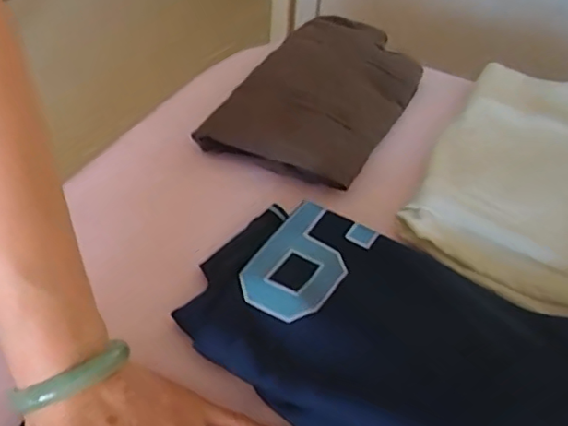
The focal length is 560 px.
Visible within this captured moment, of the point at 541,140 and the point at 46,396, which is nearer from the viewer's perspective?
the point at 46,396

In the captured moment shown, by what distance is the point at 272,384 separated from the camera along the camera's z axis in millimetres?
332

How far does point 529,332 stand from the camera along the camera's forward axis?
0.348m

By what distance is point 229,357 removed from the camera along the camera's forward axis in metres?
0.346

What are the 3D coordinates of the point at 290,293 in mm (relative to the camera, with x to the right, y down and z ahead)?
(4, 51, 359)

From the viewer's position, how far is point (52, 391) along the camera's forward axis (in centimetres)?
29.2

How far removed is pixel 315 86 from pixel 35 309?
1.115ft

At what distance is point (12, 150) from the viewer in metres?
0.256

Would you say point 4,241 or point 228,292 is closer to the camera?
point 4,241

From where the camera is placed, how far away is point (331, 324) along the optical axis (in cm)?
34.8

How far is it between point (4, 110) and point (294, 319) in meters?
0.198

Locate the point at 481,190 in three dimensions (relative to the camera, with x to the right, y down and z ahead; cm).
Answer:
(16.0, -1.8, 45.5)

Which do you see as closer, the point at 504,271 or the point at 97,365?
the point at 97,365

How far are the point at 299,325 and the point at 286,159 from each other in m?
0.169

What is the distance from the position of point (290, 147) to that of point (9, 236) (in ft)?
0.854

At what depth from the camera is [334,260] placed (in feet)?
1.265

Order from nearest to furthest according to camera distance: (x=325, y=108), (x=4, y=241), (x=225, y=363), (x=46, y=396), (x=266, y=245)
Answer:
(x=4, y=241)
(x=46, y=396)
(x=225, y=363)
(x=266, y=245)
(x=325, y=108)

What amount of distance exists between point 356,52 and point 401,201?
21.9 cm

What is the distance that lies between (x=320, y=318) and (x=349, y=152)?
18.6 cm

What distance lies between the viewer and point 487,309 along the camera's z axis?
365 millimetres

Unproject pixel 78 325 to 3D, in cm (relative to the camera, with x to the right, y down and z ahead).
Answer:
(-10.7, 5.9, 29.6)

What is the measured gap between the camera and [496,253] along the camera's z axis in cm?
41.3

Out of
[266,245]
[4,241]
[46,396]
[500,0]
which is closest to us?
[4,241]
